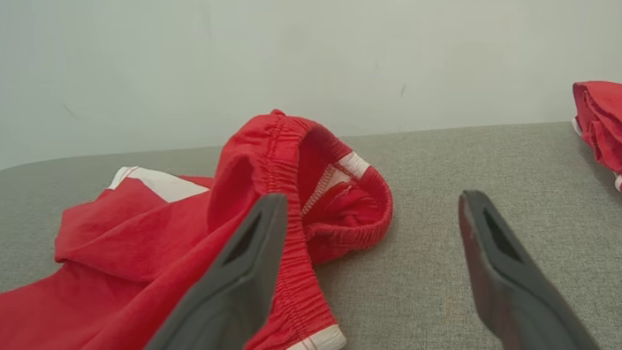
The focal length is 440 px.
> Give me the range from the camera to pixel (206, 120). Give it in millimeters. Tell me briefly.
From the viewpoint of this photo, pixel (206, 120) is 698 mm away.
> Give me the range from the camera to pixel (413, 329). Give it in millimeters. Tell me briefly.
From the viewpoint of this photo, pixel (413, 329) is 220 mm away.
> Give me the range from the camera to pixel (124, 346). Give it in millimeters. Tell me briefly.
From the viewpoint of this photo, pixel (124, 346) is 214 mm away.
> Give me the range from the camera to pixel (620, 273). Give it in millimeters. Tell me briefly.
From the viewpoint of this photo, pixel (620, 273) is 212 mm away.
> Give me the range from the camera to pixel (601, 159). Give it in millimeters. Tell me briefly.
From the viewpoint of this photo, pixel (601, 159) is 281 mm away.
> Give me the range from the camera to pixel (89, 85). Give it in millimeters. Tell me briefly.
From the viewpoint of this photo, pixel (89, 85) is 734 mm away.
